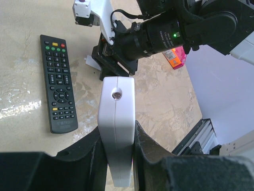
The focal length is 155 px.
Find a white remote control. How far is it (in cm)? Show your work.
Location: (116, 103)
Opposite edges: (99, 131), (134, 131)
Span in pixels = 134 - 99 = 35 px
Physical span ≈ 1.9 cm
Distance = focal length · physical span / span in pixels = 155 · 1.9 / 35 = 8.4 cm
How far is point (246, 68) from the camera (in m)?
0.603
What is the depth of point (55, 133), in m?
0.257
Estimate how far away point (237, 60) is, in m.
0.613
